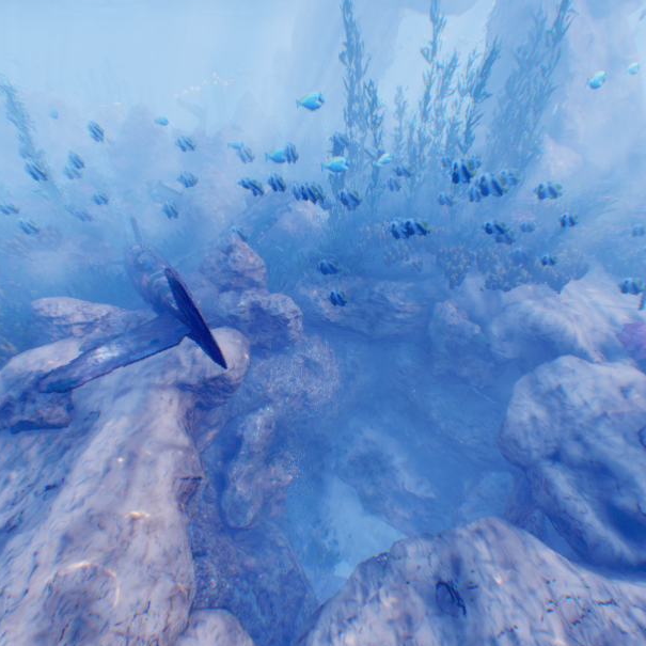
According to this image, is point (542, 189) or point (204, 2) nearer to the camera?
point (542, 189)

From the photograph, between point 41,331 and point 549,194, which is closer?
point 549,194

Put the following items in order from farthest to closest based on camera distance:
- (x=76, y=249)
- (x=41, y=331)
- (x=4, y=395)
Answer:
1. (x=76, y=249)
2. (x=41, y=331)
3. (x=4, y=395)

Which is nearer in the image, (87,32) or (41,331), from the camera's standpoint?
(41,331)

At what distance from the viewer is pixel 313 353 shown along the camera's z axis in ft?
37.9

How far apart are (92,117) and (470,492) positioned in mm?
35457

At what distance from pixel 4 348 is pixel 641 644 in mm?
13979

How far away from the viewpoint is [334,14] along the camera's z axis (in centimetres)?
2680

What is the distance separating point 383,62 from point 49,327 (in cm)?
3403

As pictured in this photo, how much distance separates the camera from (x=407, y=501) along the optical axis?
40.0ft

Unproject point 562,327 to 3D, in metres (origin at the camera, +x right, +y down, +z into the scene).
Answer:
(6.42, 0.12, 9.20)

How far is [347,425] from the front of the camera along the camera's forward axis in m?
14.0

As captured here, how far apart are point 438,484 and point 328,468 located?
4.70 m

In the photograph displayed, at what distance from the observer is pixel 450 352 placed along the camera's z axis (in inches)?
431

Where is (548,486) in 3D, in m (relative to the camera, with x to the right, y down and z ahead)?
(4.75, 3.45, 7.20)

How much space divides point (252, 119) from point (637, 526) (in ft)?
125

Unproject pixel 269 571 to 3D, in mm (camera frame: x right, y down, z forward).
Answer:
(-1320, 6148, 8399)

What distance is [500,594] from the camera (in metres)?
5.36

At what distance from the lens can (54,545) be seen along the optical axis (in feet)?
15.5

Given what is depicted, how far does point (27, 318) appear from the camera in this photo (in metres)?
10.2

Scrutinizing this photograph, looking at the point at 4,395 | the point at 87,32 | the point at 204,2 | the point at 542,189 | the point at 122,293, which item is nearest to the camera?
the point at 4,395

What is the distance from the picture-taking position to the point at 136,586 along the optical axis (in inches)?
183

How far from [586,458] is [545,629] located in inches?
141
